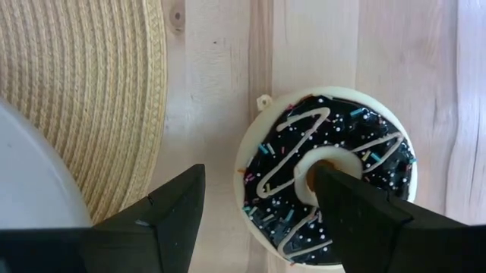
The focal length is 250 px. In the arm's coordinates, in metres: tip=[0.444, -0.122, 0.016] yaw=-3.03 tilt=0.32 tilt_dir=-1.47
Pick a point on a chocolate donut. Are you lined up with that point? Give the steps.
Chocolate donut: pixel (292, 144)
Where the gripper would land: (265, 178)
Gap right in the picture ≈ 0.010 m
Gap up in the picture ≈ 0.016 m
Picture right, in the arm's axes = (cos(yaw), sin(yaw)) = (cos(-3.03), sin(-3.03)) = (-0.994, -0.111)
Picture up, in the arm's axes = (-sin(yaw), cos(yaw)) = (0.111, -0.994)
Move = gap right · picture right + gap up · picture up = 0.010 · (-0.994, -0.111) + 0.016 · (0.111, -0.994) = (-0.008, -0.017) m
Goal = tip + move = (0.444, -0.122) + (-0.008, -0.017) = (0.436, -0.139) m
Distance to move = √((-0.008)² + (-0.017)²) = 0.019 m
Lined up (within 0.02 m)? 0.019 < 0.02, so yes
